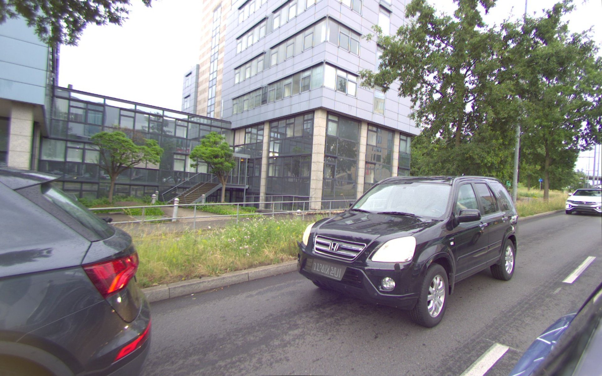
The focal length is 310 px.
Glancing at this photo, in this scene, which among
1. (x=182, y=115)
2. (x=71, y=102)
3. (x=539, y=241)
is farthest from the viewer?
(x=182, y=115)

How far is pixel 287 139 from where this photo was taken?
27546 mm

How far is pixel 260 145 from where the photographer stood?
31.3 meters

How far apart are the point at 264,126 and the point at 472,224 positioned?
27594mm

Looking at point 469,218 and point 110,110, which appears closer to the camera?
point 469,218

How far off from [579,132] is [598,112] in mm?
1560

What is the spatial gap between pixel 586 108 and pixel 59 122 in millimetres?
40499

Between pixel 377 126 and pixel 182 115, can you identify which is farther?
pixel 182 115

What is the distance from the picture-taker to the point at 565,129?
21.1 metres

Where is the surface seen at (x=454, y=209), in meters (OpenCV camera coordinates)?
(1.96, 0.30, 3.86)

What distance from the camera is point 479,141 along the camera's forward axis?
11.6 meters

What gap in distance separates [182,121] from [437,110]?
88.2ft

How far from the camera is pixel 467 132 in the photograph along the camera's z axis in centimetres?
1330

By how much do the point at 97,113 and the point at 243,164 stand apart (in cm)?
1401

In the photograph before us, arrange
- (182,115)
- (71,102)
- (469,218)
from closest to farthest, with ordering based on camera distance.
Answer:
(469,218) → (71,102) → (182,115)

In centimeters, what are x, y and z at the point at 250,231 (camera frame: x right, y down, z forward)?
(-101, 97, 666)

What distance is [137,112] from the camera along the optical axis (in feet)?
97.5

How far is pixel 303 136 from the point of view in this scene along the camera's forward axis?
2575 centimetres

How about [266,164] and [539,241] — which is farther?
[266,164]

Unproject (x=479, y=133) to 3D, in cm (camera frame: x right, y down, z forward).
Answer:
(642, -174, 1096)

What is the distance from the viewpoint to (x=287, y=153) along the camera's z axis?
2741 cm

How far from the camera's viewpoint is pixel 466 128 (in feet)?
48.7

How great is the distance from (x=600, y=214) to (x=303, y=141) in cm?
1913
